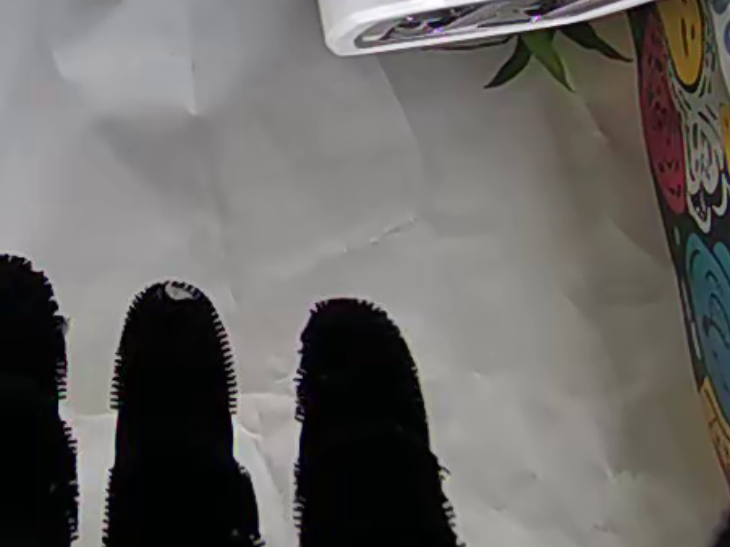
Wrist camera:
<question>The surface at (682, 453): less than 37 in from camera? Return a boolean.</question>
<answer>false</answer>
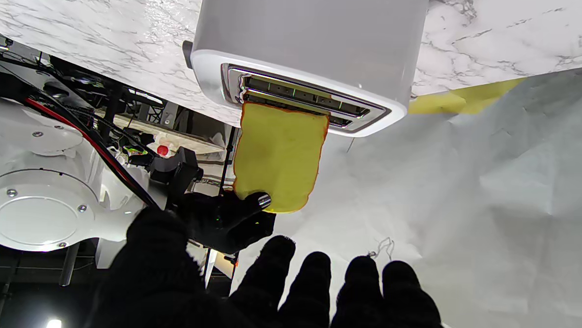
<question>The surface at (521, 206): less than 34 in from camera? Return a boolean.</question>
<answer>true</answer>
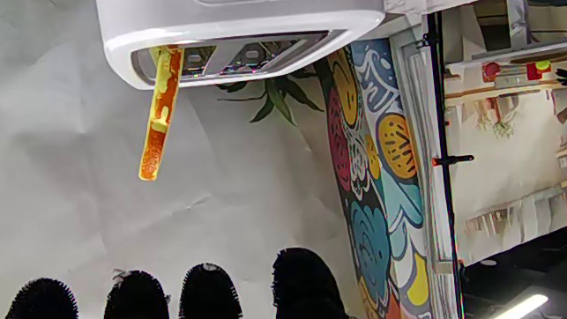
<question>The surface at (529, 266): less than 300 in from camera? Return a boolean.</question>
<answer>true</answer>
